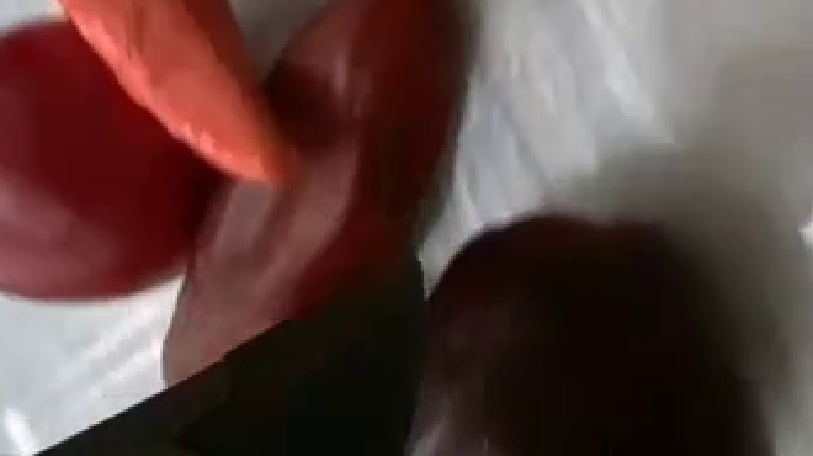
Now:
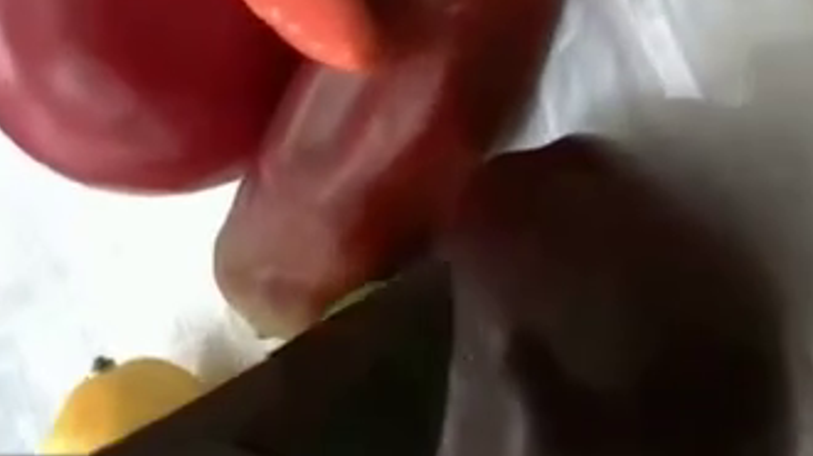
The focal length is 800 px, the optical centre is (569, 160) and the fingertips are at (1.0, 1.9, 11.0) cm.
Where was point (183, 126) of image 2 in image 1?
[118, 236]
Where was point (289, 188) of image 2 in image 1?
[222, 290]
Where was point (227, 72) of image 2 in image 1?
[154, 182]
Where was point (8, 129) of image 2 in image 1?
out of view
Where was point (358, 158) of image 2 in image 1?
[283, 259]
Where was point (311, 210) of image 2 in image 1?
[246, 313]
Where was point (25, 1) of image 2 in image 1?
out of view
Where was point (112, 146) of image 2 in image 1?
[52, 262]
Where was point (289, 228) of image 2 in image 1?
[226, 328]
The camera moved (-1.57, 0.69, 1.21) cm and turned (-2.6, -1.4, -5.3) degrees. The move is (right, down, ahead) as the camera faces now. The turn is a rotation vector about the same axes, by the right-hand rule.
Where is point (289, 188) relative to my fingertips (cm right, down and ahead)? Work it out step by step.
Same point in image 1: (222, 290)
Lens distortion: small
With the camera's turn undone = (222, 290) rotated by (2.6, 1.4, 5.3) degrees = (238, 221)
Shift in x = 238 - 289 = -51 px
Pixels from centre = 238 - 569 = -331 px
Depth = (focal length * move right - pixels from centre * move ahead) / shift = (800 * (-1.57) - (-331) * 1.21) / (-51) = (-1256 - (-400.51)) / (-51) = -855.49 / (-51) = 16.8 cm
Right of the camera = (x - centre x) * depth / focal length = (289 - 569) * 16.8 / 800 = -5.9 cm
Down from the camera = (y - centre y) * depth / focal length = (188 - 160) * 16.8 / 800 = 0.6 cm
Offset = (right, down, depth) - fingertips = (-5.9, 0.6, 16.8) - (1.0, 1.9, 11.0) = (-6.9, -1.3, 5.8) cm
Between the fingers? no
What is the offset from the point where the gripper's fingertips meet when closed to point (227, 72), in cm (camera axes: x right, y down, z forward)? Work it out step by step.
Same point in image 1: (154, 182)
Lens distortion: small
With the camera's turn undone = (154, 182) rotated by (2.6, 1.4, 5.3) degrees = (180, 109)
Shift in x = 180 - 227 = -47 px
Pixels from centre = 180 - 569 = -389 px
Depth = (focal length * move right - pixels from centre * move ahead) / shift = (800 * (-1.57) - (-389) * 1.21) / (-47) = (-1256 - (-470.69)) / (-47) = -785.31 / (-47) = 16.7 cm
Right of the camera = (x - centre x) * depth / focal length = (227 - 569) * 16.7 / 800 = -7.1 cm
Down from the camera = (y - centre y) * depth / focal length = (72 - 160) * 16.7 / 800 = -1.8 cm
Offset = (right, down, depth) - fingertips = (-7.1, -1.8, 16.7) - (1.0, 1.9, 11.0) = (-8.1, -3.7, 5.7) cm
Between the fingers? no
